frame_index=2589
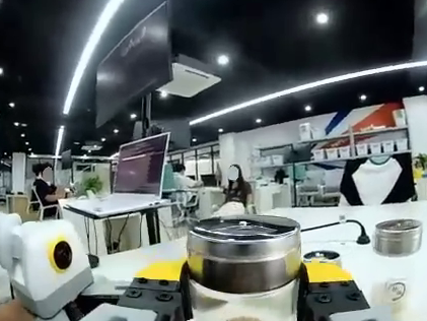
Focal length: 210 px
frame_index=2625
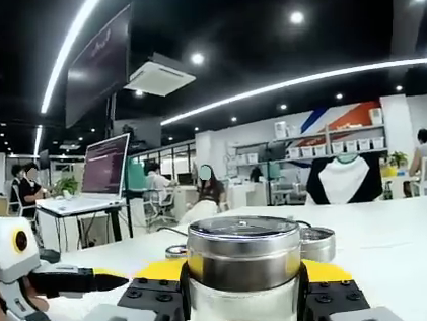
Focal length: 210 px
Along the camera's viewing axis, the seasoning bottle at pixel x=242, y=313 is three inches out.
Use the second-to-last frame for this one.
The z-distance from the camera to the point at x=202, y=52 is one hundred nineteen inches.
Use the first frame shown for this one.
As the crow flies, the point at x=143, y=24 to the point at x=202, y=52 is one hundred three inches.
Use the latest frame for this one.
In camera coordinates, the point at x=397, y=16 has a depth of sixty-four inches.
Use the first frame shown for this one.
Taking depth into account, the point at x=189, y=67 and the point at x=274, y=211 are ninety-eight inches apart.
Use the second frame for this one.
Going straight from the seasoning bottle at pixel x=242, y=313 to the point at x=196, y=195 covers one hundred fifty inches.
